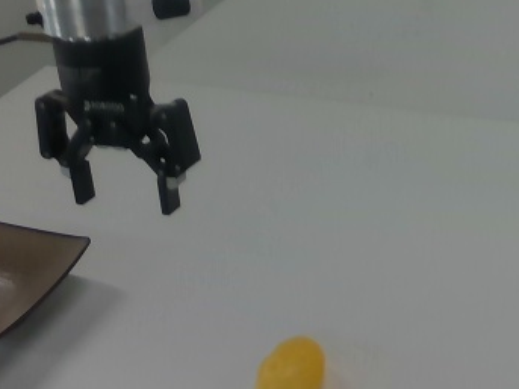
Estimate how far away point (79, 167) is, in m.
0.840
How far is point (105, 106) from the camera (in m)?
0.793
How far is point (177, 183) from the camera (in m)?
0.814
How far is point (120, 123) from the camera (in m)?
0.786
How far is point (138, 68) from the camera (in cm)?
77.5
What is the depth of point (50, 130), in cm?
82.5
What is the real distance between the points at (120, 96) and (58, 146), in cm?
11.3
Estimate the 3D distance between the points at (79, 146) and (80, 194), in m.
0.056
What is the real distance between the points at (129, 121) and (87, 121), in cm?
3.9
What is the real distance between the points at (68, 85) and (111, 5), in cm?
8.2
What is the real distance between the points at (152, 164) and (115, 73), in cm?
8.7
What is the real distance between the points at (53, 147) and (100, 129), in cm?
5.9
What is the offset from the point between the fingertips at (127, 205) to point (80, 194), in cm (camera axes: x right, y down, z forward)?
-4.4, -1.0, 0.4
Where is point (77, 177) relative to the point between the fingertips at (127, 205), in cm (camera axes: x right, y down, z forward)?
-4.5, -2.5, -0.3
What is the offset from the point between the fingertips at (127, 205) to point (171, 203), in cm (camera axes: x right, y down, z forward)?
4.6, -0.3, -2.8
